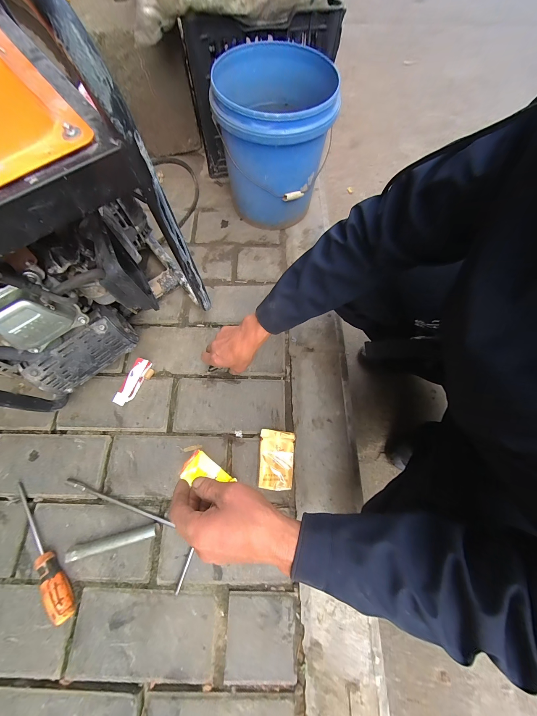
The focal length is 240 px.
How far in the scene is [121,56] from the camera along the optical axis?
23.77 inches

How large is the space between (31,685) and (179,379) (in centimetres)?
53.3

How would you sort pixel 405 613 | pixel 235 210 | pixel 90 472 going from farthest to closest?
pixel 235 210 > pixel 90 472 > pixel 405 613

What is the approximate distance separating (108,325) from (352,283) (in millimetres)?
422

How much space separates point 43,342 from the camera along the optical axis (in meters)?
0.36

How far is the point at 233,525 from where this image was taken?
245mm

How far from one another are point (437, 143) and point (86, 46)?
4.809ft

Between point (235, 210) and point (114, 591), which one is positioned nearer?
point (114, 591)

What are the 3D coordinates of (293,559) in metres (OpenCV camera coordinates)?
(0.025, 0.199, 0.239)

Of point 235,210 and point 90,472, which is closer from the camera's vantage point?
point 90,472

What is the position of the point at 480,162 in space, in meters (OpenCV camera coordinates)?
(0.168, -0.155, 0.191)

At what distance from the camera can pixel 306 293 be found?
361 mm

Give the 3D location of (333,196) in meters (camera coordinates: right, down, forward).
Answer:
(0.268, -0.664, 0.991)

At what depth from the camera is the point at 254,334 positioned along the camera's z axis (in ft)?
1.38

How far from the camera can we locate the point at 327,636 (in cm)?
41.0

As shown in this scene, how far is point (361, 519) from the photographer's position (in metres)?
0.28

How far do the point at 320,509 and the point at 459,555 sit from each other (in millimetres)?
271

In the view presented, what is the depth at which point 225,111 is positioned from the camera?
0.47m

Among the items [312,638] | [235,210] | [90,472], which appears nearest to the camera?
[312,638]

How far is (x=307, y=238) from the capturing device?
68.5 centimetres

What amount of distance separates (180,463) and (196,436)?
0.193 ft

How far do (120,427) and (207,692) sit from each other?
0.46 m

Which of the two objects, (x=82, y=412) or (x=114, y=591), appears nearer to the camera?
(x=114, y=591)
